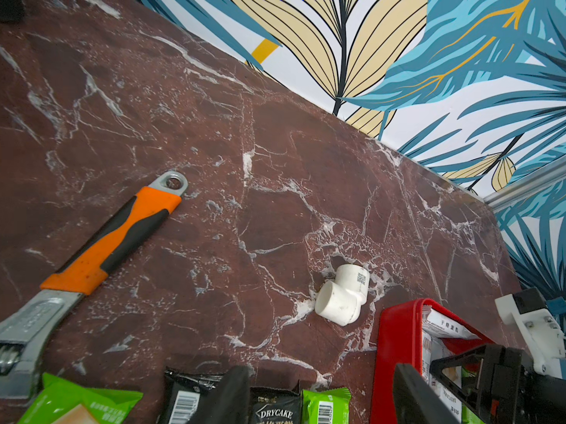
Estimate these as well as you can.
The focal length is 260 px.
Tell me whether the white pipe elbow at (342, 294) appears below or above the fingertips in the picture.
above
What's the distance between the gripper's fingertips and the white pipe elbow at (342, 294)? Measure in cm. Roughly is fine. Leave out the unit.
16
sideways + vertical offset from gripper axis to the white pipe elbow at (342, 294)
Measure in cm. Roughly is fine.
2 right and 8 down
